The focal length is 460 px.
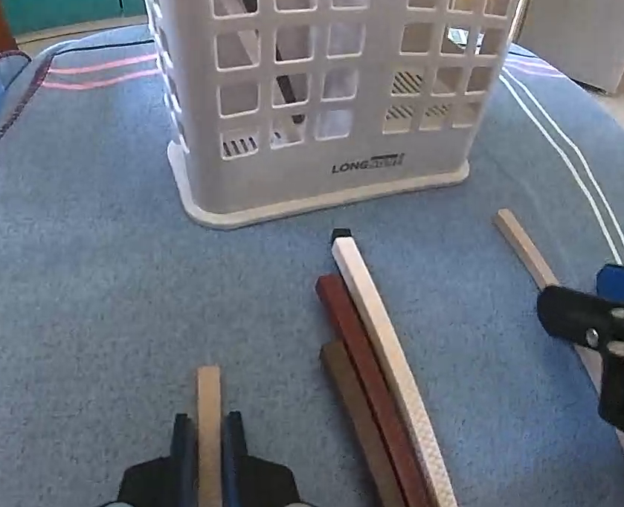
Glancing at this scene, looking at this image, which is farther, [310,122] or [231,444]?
[310,122]

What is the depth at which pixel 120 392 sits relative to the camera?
0.118 m

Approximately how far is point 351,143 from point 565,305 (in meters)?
0.098

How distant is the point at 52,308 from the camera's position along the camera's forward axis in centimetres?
12.9

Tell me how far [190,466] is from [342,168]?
123mm

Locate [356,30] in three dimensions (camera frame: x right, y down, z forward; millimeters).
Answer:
(17, -69, 130)

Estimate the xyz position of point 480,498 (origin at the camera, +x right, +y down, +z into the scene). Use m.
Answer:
(0.054, 0.069, 0.116)

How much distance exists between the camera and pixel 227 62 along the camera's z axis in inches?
4.86

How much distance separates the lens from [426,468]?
0.115 meters

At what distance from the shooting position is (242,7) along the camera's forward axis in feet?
0.366

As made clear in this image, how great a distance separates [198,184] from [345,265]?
0.195 feet

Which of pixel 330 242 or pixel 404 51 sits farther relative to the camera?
pixel 330 242

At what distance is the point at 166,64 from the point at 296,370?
103mm

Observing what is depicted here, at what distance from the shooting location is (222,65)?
0.124 metres

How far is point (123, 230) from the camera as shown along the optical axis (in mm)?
158

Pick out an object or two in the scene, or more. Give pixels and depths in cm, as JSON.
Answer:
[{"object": "red-brown chopstick", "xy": [355, 357], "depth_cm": 13.2}, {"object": "brown chopstick", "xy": [355, 409], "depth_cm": 12.2}, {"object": "white slotted utensil basket", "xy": [329, 22], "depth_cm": 12.4}, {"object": "beige chopstick", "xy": [210, 386], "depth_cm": 12.5}]

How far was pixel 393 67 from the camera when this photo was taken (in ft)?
0.481

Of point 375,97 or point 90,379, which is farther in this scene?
point 375,97
